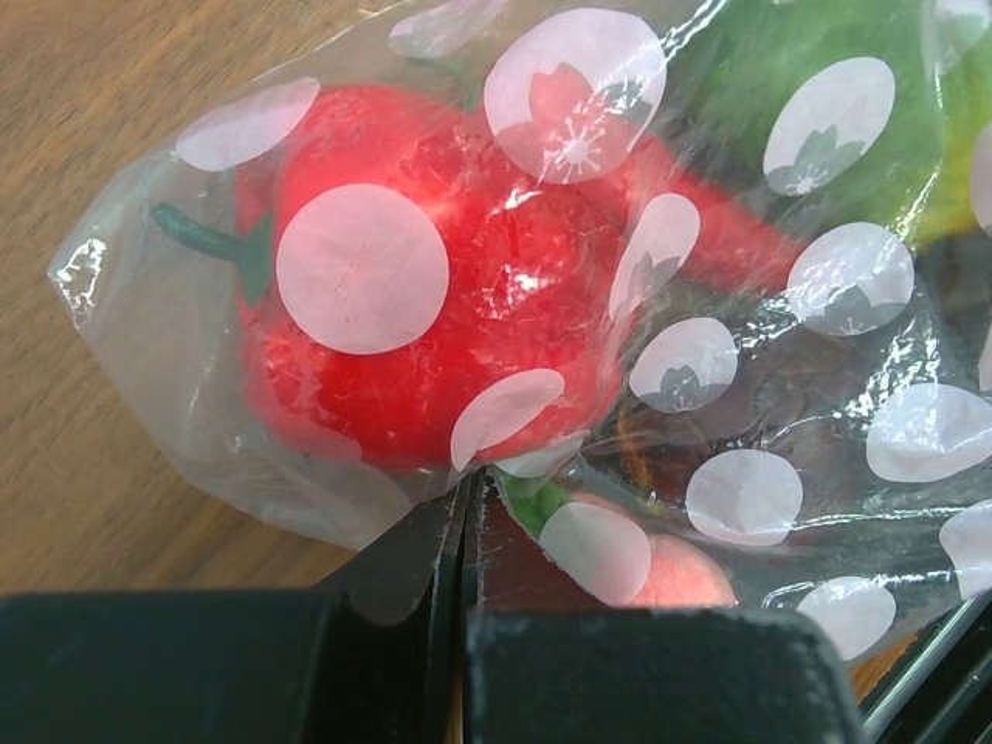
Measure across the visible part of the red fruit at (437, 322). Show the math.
Actual span ~ 6.3 cm
Edges: (404, 468), (483, 127)
Apparent span = sqrt((483 - 404)**2 + (468 - 127)**2) = 350 px
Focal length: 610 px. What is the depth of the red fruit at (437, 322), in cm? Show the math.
Distance = focal length * actual span / apparent span = 610 * 6.3 / 350 = 11.0 cm
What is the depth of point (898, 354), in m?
0.133
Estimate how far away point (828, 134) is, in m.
0.119
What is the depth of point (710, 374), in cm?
13.6
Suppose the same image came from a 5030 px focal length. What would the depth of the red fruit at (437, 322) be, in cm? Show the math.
Distance = focal length * actual span / apparent span = 5030 * 6.3 / 350 = 90.5 cm
